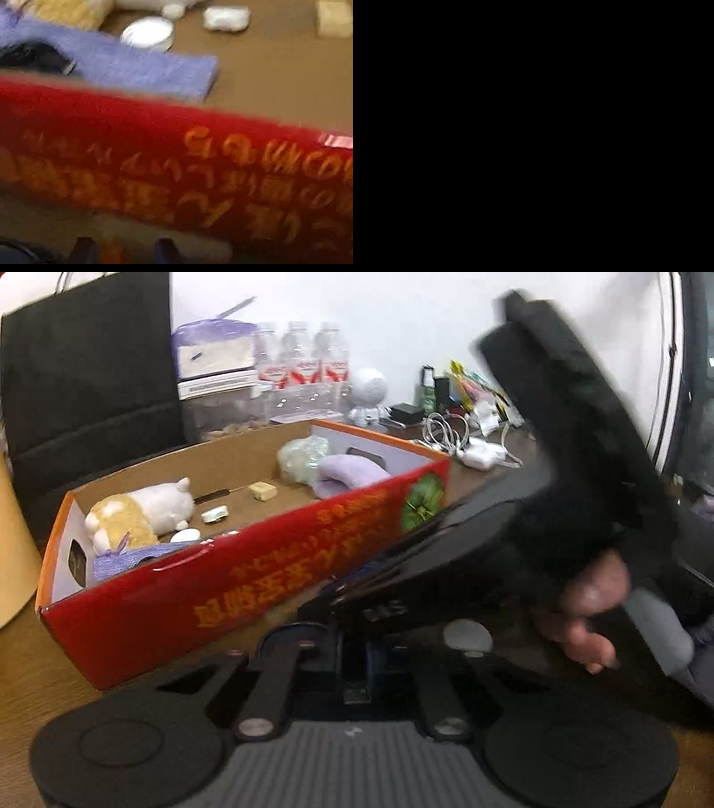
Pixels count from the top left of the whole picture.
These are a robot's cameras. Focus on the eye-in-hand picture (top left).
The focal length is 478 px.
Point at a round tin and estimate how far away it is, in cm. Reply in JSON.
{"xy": [149, 32], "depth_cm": 27.0}
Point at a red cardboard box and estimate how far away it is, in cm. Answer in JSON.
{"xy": [187, 163], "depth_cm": 14.1}
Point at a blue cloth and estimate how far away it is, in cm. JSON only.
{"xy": [98, 61], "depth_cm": 24.4}
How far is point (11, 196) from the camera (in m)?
0.204
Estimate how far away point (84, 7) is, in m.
0.260
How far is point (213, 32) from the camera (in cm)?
27.6
